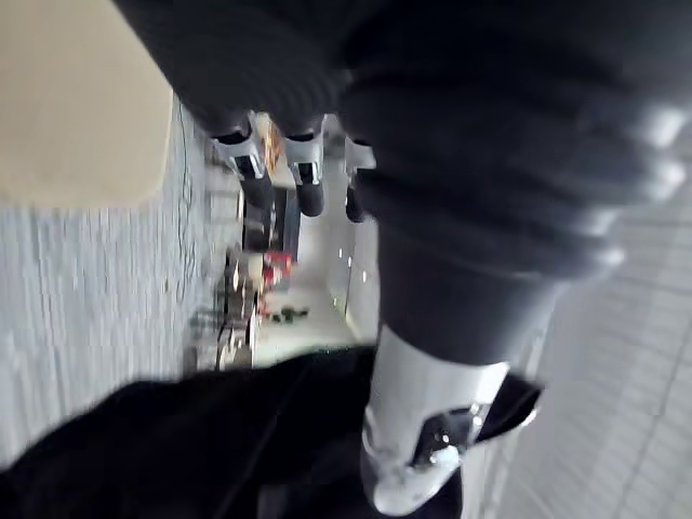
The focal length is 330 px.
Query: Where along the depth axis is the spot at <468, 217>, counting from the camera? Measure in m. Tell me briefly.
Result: The z-distance from the camera to the spot at <468, 217> is 0.062 m.
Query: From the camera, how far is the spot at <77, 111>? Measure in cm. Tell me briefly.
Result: In this image, the depth of the spot at <77, 111> is roughly 35.6 cm.
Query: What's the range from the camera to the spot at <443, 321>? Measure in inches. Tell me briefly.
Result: The distance between the lens and the spot at <443, 321> is 2.9 in.
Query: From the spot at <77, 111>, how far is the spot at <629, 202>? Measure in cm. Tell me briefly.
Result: The distance of the spot at <77, 111> from the spot at <629, 202> is about 48.6 cm.
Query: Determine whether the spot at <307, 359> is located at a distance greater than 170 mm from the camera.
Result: no
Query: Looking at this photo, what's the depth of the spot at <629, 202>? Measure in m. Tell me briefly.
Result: The z-distance from the camera to the spot at <629, 202> is 0.062 m.
